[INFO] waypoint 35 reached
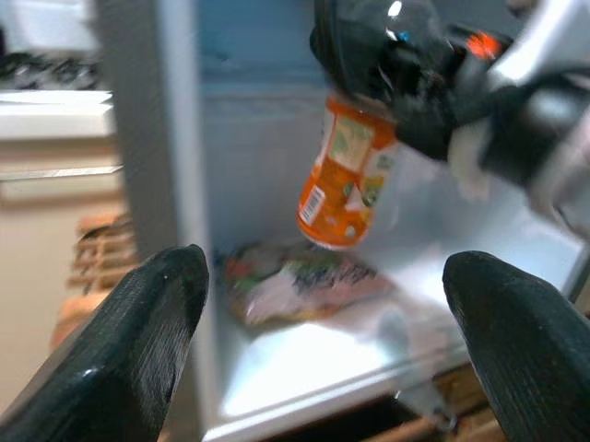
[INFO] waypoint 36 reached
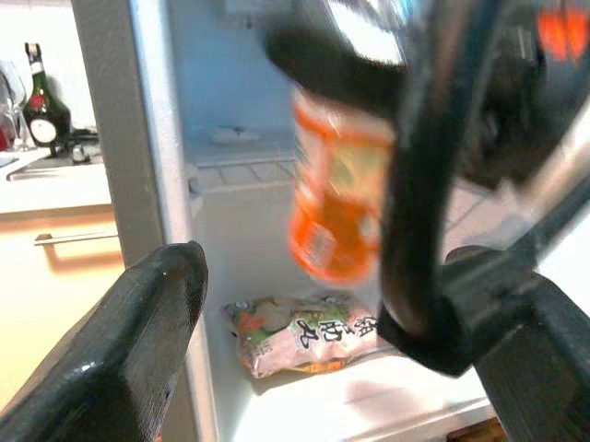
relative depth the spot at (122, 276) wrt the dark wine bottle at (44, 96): -791 millimeters
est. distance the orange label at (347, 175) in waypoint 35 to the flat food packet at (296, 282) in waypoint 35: 125 millimeters
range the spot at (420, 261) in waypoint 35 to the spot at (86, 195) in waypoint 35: 479 millimeters
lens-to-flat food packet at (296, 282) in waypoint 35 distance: 331 millimeters
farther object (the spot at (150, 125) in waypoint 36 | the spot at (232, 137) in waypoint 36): the spot at (232, 137) in waypoint 36
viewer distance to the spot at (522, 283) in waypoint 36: 70 millimeters
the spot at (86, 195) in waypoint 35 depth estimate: 553 millimeters
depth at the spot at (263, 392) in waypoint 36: 334 millimeters
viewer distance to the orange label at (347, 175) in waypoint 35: 243 millimeters
